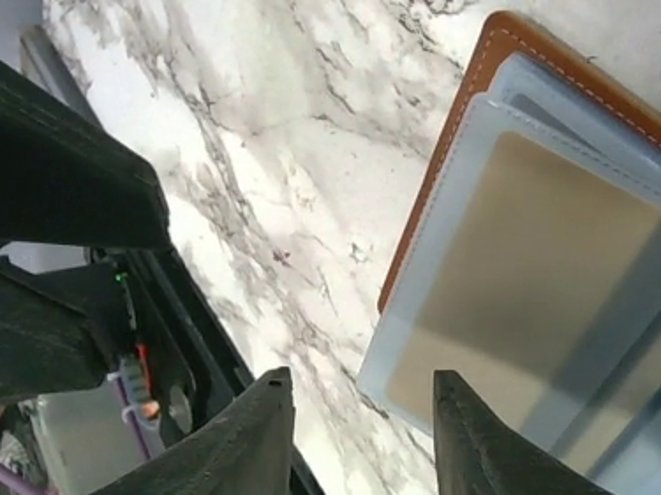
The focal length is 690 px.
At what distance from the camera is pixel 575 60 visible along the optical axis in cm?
15.0

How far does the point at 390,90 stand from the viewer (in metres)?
0.211

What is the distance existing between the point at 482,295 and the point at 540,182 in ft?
0.102

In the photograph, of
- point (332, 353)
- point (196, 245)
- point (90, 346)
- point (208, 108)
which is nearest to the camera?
point (90, 346)

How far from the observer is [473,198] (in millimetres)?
145

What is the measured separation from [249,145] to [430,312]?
15.6cm

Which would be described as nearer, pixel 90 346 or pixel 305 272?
pixel 90 346

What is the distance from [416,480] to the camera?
0.767 ft

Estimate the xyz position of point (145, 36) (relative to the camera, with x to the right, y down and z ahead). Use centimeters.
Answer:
(-9.6, -11.0, 37.7)

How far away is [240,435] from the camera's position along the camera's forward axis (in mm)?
105

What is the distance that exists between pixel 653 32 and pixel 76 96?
0.438m

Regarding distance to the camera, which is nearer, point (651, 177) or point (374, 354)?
point (651, 177)

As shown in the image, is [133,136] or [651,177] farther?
[133,136]

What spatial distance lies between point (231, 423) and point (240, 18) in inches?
8.30

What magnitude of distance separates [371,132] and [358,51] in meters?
0.025

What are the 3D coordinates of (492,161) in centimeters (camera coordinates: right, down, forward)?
(3.3, -1.7, 13.9)

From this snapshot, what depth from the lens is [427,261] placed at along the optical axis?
0.158 metres

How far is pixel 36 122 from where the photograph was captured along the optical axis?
0.110 m

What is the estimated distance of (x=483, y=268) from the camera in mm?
153

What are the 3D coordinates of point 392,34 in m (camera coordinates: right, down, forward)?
(0.018, -0.063, 0.207)

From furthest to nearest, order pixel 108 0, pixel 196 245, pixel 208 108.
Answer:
pixel 108 0 > pixel 196 245 > pixel 208 108

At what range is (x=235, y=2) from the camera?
0.286 m

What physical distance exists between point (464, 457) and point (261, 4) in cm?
21.7
